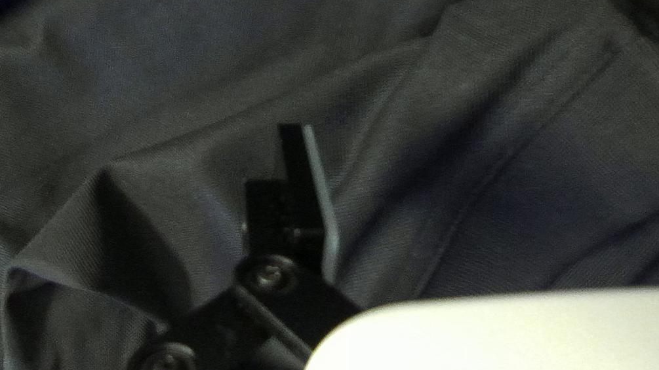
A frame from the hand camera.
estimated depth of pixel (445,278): 8.0 inches
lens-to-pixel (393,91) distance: 7.4 inches
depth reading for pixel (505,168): 7.3 inches
